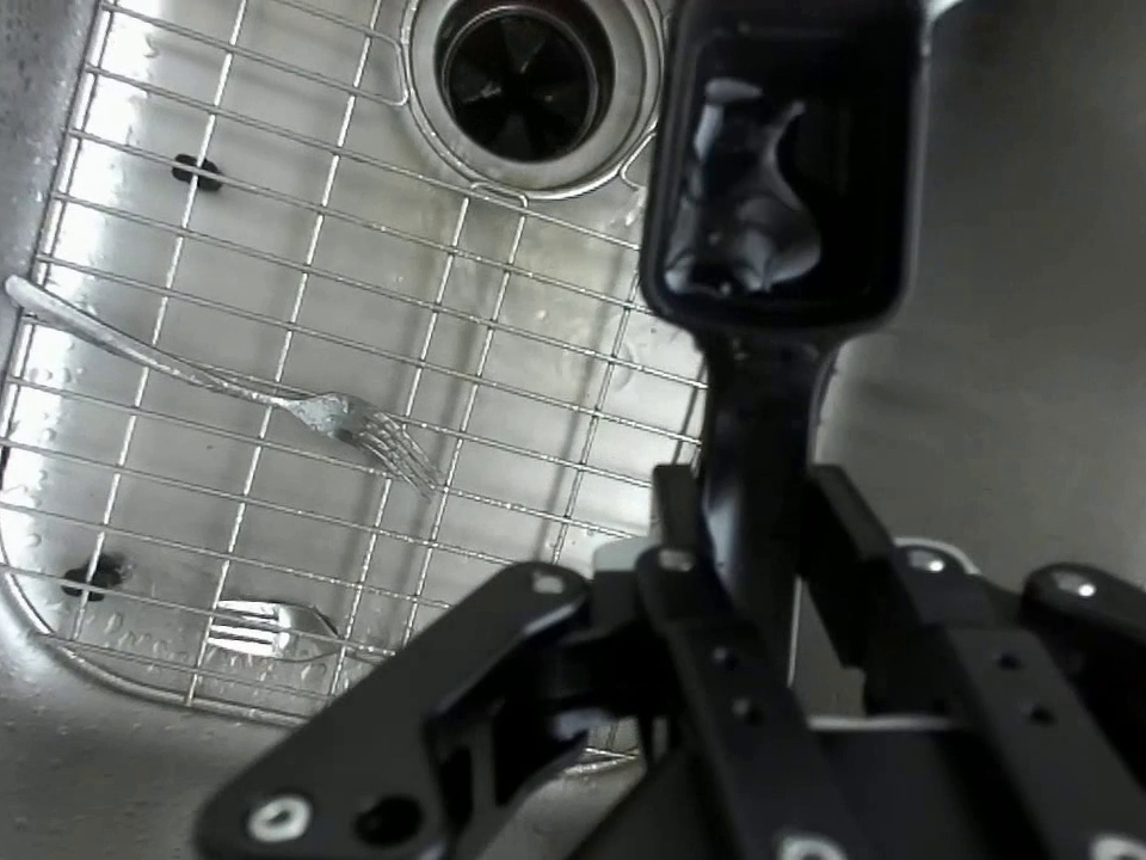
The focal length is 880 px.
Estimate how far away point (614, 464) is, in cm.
43.7
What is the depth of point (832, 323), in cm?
14.9
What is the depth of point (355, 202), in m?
0.402
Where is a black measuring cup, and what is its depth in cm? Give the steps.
Location: (788, 179)
Edge pixels: (646, 299), (876, 326)
Apparent span = sqrt((876 - 646)**2 + (326 - 299)**2) = 232 px
Physical span ~ 3.9 cm
Depth = focal length * physical span / apparent span = 880 * 3.9 / 232 = 14.8 cm
